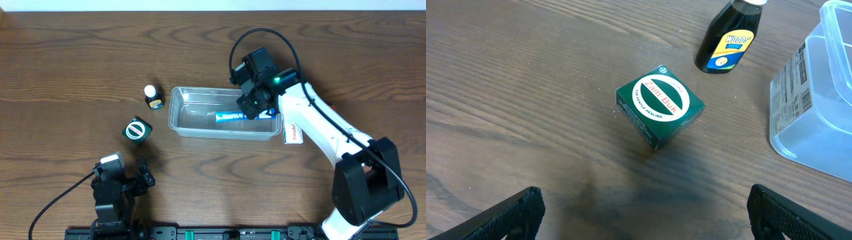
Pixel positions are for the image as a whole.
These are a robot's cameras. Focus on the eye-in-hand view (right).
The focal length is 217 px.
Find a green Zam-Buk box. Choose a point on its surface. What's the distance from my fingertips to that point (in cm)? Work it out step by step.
Where the fingertips would meet: pixel (638, 197), depth ≈ 9.5 cm
Green Zam-Buk box: pixel (658, 106), depth ≈ 20.4 cm
Ahead = object depth − fingertip depth = 20.4 − 9.5 = 10.9 cm
Right of the fingertips ≈ 1.8 cm
Down from the fingertips ≈ -4.7 cm
Total distance = √(ahead² + right² + down²) = √(10.9² + 1.8² + (-4.7)²) = 12.0 cm
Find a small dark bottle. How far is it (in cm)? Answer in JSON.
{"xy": [729, 40], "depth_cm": 22.8}
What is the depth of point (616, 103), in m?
0.230
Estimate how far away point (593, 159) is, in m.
0.197
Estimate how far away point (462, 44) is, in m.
0.247
